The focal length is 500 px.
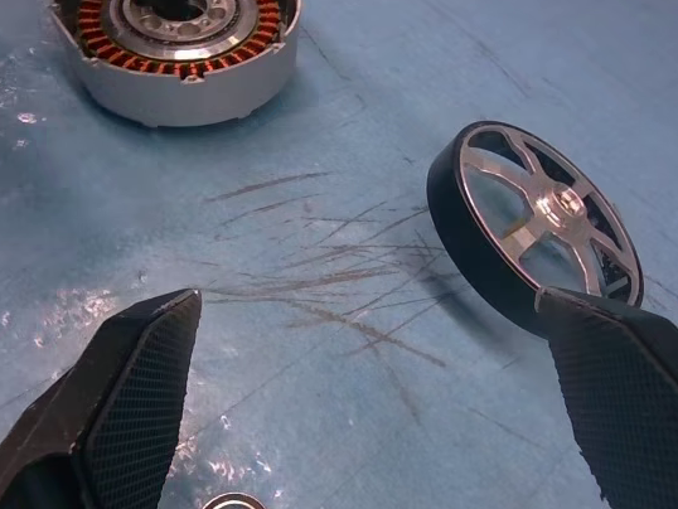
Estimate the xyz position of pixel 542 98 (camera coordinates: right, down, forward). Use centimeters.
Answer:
(10.5, -8.1, 26.2)

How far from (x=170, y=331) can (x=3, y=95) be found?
6.48 inches

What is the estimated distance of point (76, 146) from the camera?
0.596ft

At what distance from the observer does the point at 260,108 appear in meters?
0.214

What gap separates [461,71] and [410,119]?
5.4cm

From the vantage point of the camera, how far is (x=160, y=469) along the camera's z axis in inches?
3.17

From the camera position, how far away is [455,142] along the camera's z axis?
174 mm

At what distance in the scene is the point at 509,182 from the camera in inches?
6.77

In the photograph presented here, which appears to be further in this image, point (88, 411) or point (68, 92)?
point (68, 92)

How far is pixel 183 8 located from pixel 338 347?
5.51 inches

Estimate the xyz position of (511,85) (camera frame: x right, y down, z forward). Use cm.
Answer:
(9.0, -8.9, 26.3)

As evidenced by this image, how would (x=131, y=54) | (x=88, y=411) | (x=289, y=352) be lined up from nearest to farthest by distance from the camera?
1. (x=88, y=411)
2. (x=289, y=352)
3. (x=131, y=54)

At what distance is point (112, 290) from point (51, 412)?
10.1 cm

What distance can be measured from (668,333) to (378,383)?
0.309ft

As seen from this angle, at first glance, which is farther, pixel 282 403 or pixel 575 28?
pixel 575 28

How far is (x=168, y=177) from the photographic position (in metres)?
0.183

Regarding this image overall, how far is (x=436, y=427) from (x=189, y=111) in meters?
0.141

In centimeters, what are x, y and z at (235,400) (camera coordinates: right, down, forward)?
(-3.1, 4.3, 14.5)

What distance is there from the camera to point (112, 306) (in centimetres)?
15.1

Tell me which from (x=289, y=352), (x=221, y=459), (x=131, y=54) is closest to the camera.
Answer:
(x=221, y=459)

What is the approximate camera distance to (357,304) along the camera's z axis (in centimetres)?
17.1

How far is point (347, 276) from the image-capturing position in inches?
6.96
